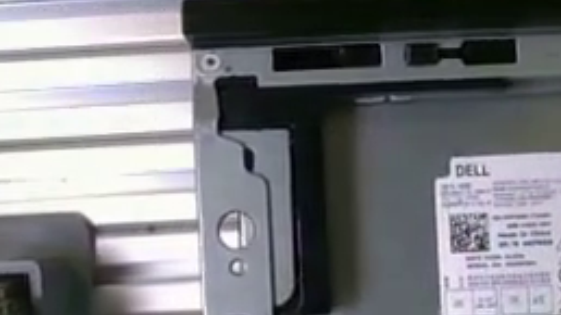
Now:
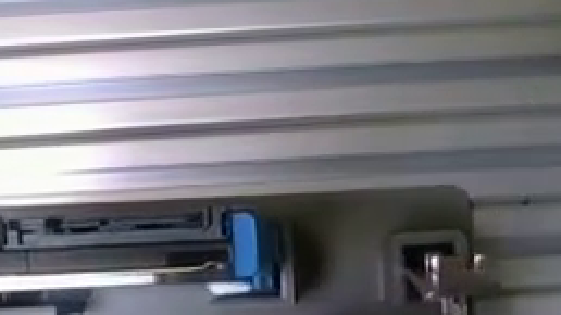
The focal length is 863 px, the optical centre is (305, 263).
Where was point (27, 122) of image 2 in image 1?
out of view
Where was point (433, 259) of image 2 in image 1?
out of view
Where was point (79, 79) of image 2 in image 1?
out of view
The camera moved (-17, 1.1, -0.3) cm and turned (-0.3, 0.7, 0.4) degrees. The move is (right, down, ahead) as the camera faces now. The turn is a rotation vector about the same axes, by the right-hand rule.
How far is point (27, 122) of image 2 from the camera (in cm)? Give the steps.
Same point in image 1: out of view, so can't triangulate
Depth ≈ 37.7 cm
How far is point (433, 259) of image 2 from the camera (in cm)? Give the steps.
Same point in image 1: out of view, so can't triangulate
Depth ≈ 32.2 cm
